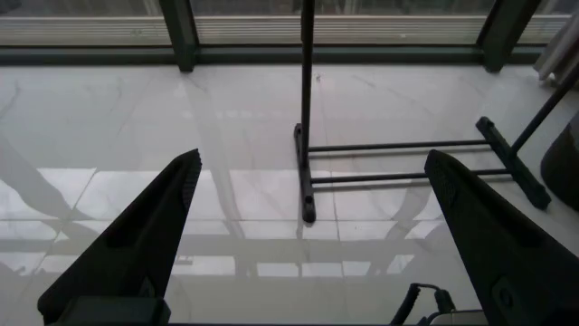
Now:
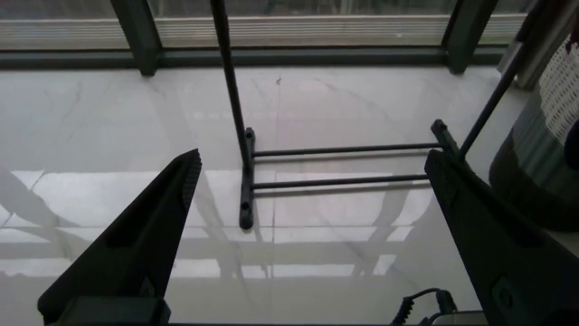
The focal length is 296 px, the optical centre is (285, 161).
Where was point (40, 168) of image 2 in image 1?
[90, 166]
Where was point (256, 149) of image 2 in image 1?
[309, 145]
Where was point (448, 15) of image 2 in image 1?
[485, 16]
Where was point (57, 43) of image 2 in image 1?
[95, 39]
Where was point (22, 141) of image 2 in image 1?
[70, 136]
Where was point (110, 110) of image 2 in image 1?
[154, 105]
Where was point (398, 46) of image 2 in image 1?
[433, 45]
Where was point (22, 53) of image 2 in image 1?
[60, 50]
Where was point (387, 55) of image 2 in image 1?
[424, 54]
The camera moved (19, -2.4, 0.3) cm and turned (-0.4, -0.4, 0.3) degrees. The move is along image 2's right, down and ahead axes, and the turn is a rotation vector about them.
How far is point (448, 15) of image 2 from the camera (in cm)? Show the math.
In image 1: (485, 16)
Lens distortion: small
Without the rotation = (485, 16) rotated by (0.4, 0.4, -0.3) degrees = (488, 12)
Disparity in x = 488 - 448 = 40 px
Pixels from centre = 488 - 285 = 203 px
Depth = (focal length * move right - pixels from centre * move ahead) / disparity = (296 * 19 - 203 * 0.3) / 40 = (5624 - 60.9) / 40 = 5563.1 / 40 = 139.1 cm
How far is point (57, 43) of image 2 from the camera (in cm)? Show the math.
In image 1: (95, 39)
Lens distortion: small
Without the rotation = (95, 39) rotated by (0.4, 0.4, -0.3) degrees = (97, 38)
Disparity in x = 97 - 57 = 40 px
Pixels from centre = 97 - 285 = -188 px
Depth = (focal length * move right - pixels from centre * move ahead) / disparity = (296 * 19 - (-188) * 0.3) / 40 = (5624 - (-56.4)) / 40 = 5680.4 / 40 = 142.0 cm
